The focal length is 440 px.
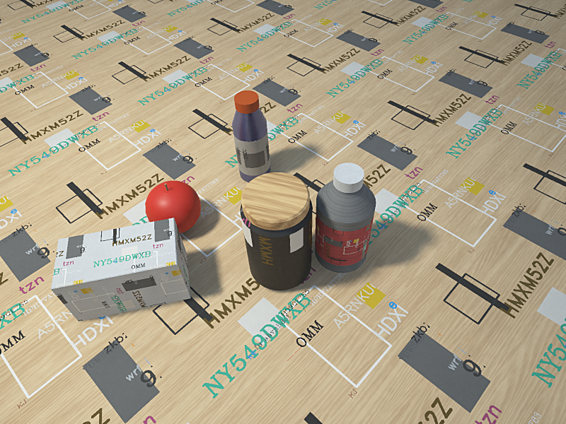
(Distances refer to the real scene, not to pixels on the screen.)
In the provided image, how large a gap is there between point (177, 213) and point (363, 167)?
0.890ft

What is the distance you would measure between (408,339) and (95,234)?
1.157 feet

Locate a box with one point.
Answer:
(121,269)

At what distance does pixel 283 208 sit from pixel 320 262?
13.1 cm

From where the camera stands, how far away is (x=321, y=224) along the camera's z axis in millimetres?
467

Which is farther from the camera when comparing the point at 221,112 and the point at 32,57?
the point at 32,57

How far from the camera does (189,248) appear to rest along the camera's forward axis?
0.546 meters

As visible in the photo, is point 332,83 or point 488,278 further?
point 332,83

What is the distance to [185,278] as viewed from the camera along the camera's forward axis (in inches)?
18.96

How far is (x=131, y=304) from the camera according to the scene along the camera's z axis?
18.98 inches

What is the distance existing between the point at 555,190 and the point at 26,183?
73.7cm

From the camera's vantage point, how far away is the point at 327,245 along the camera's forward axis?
48.4 cm

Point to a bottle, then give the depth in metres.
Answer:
(250, 136), 0.552 metres

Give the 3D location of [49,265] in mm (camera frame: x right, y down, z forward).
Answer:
(-287, 66, 537)

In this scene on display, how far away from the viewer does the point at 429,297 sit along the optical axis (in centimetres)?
48.9

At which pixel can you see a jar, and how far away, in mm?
(277, 230), 416 mm

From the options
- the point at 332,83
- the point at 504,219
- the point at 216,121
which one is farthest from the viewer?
the point at 332,83

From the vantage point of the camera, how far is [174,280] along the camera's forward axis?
46.7cm

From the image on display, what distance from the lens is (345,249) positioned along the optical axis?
479 millimetres

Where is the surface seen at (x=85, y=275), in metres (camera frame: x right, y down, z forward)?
(-0.198, 0.064, 0.440)
